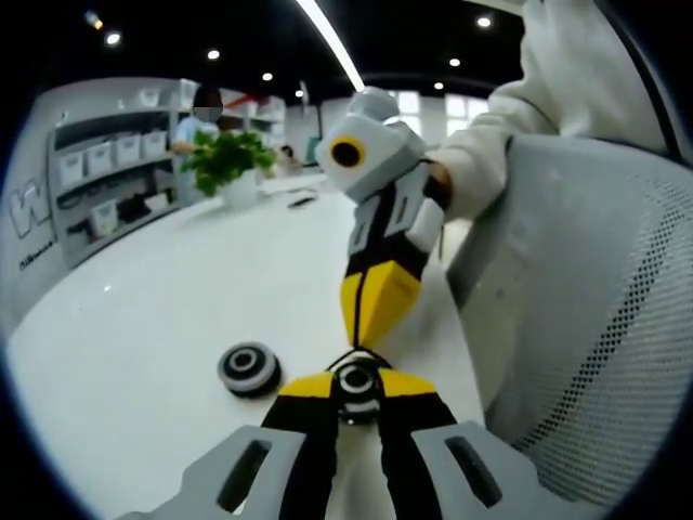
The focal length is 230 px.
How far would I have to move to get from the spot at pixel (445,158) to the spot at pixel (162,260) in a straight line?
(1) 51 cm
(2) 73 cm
(1)
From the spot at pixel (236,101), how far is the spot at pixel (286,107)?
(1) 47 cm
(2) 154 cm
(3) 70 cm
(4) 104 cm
(2)
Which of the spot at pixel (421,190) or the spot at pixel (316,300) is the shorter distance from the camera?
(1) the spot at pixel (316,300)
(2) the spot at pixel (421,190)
(2)
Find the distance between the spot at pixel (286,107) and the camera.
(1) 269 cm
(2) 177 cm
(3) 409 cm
(3)
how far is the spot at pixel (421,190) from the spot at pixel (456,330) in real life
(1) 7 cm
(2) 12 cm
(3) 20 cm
(2)
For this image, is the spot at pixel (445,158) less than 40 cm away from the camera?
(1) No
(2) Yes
(2)
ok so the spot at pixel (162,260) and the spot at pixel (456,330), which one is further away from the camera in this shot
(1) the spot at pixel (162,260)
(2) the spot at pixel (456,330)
(1)
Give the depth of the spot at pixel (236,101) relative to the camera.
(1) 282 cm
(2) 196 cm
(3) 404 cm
(1)
